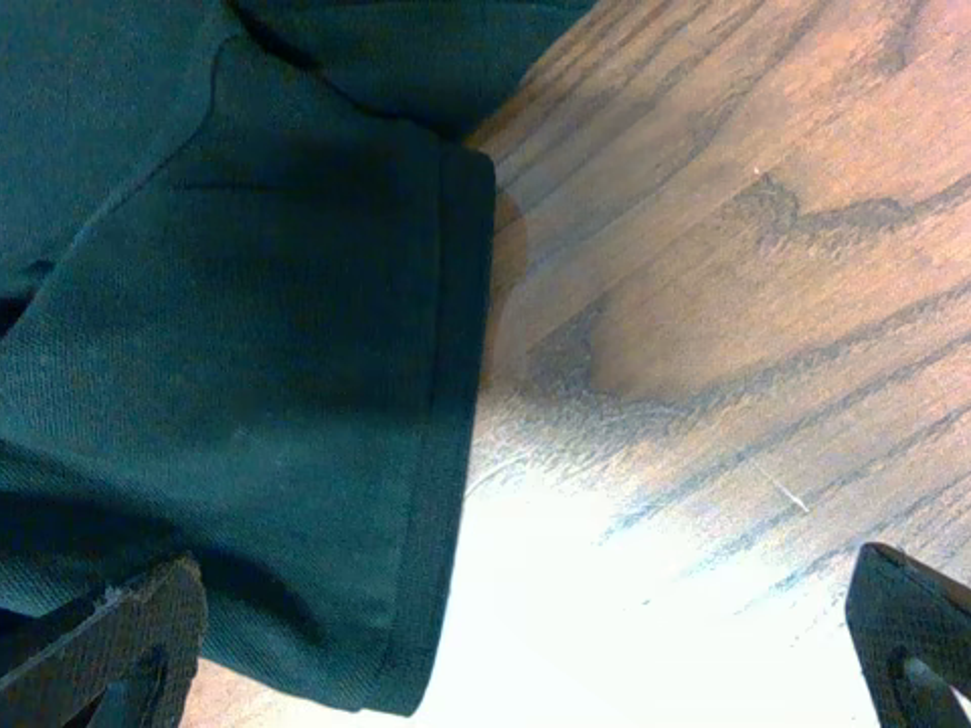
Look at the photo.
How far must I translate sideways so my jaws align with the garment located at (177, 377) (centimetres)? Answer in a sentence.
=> The horizontal offset in the image from the tool tip to the garment located at (177, 377) is 8.6 centimetres to the left.
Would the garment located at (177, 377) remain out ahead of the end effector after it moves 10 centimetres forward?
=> No
